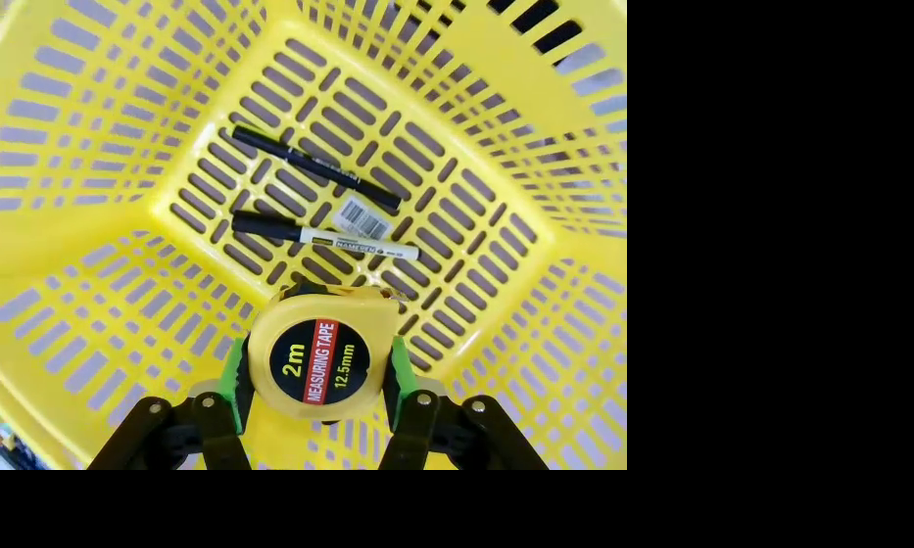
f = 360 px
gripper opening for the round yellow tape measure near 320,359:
2.1in
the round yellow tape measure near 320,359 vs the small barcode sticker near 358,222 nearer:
The round yellow tape measure
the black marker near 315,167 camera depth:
9.5in
